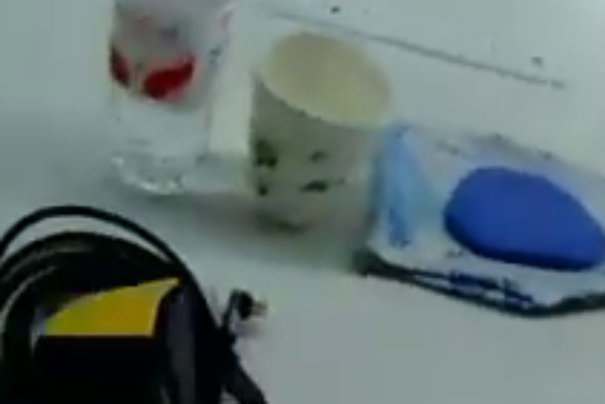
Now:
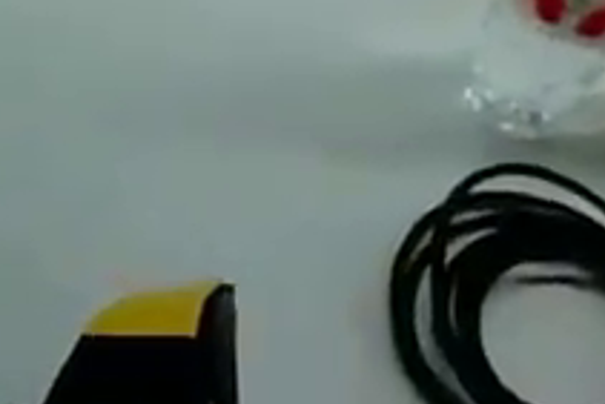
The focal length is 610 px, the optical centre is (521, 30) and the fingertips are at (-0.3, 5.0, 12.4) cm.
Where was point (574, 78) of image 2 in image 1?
[168, 138]
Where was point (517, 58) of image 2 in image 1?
[118, 118]
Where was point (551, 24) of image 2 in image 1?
[125, 86]
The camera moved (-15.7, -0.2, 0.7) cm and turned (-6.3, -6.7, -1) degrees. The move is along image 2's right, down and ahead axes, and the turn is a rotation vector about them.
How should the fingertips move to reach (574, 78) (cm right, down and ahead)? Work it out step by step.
Match in image 1: (168, 138)
Lens distortion: too large to triangulate
Depth by eye ≈ 25.6 cm
Right of the camera = (x - centre x) · depth / focal length = (574 - 521) · 25.6 / 610 = 2.2 cm
Down from the camera = (y - centre y) · depth / focal length = (78 - 30) · 25.6 / 610 = 2.0 cm
From the fingertips = (right, down, depth) - fingertips = (2.2, 2.0, 25.6) - (-0.3, 5.0, 12.4) = (2.5, -3.0, 13.2) cm
Would closing now pinch that exact spot? no
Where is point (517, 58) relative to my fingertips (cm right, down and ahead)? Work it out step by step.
Match in image 1: (118, 118)
Lens distortion: too large to triangulate
Depth by eye ≈ 25.1 cm
Right of the camera = (x - centre x) · depth / focal length = (517 - 521) · 25.1 / 610 = -0.2 cm
Down from the camera = (y - centre y) · depth / focal length = (58 - 30) · 25.1 / 610 = 1.2 cm
From the fingertips = (right, down, depth) - fingertips = (-0.2, 1.2, 25.1) - (-0.3, 5.0, 12.4) = (0.1, -3.8, 12.7) cm
Would closing now pinch that exact spot? no
